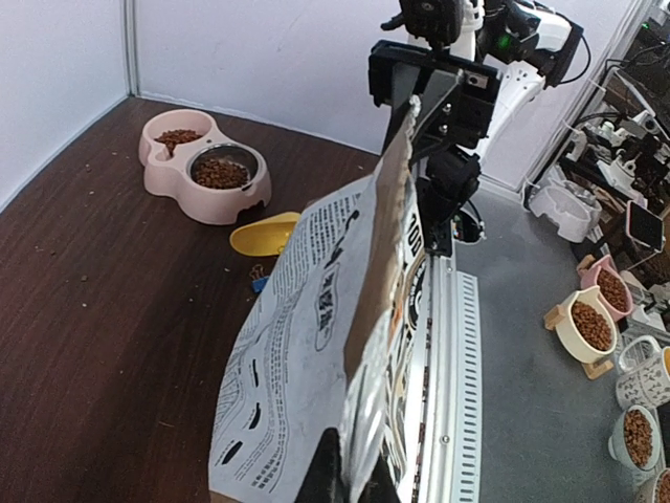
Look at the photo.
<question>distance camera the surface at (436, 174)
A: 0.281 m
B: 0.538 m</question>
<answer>B</answer>
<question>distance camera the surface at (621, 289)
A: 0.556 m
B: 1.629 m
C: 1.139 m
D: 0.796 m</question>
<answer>A</answer>
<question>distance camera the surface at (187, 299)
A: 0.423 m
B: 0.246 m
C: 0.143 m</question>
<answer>A</answer>
